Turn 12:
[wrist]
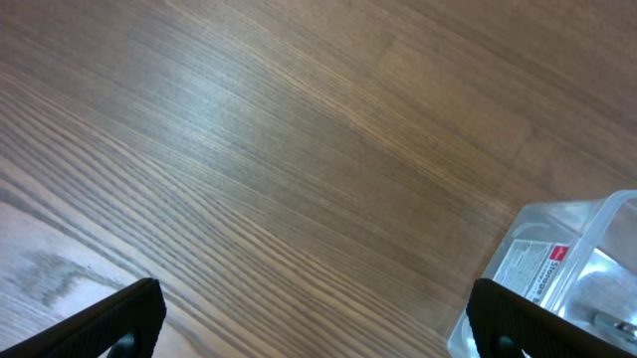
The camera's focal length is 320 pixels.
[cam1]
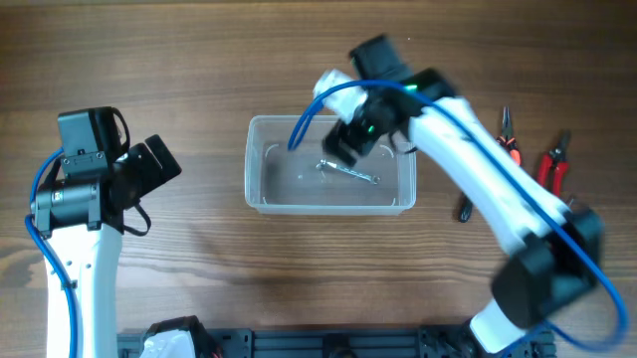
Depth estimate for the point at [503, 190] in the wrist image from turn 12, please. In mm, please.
311 mm
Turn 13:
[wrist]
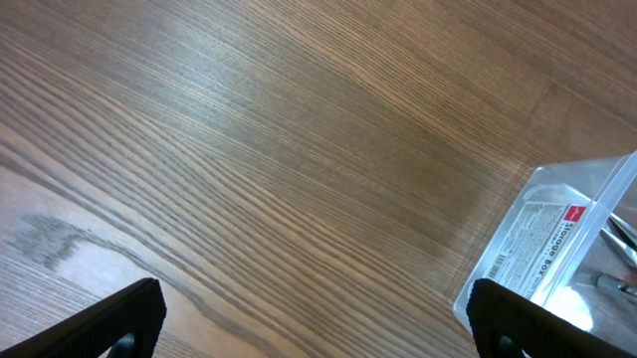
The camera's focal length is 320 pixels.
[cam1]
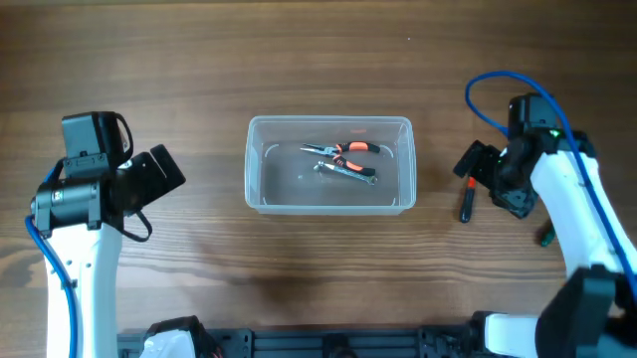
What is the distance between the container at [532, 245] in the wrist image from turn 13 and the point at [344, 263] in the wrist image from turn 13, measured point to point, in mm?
148 mm
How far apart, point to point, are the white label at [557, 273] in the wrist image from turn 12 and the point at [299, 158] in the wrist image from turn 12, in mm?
213 mm
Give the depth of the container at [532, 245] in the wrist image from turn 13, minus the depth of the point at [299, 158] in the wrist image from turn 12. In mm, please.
-53 mm
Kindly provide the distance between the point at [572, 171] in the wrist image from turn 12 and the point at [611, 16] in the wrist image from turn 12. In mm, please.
170 mm
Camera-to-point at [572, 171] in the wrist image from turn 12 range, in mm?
318 mm
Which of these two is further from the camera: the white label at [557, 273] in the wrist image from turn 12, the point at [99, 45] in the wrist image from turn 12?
The point at [99, 45] in the wrist image from turn 12
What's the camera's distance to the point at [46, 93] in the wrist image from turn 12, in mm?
280 mm
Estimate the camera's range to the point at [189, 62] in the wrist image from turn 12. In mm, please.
292 mm
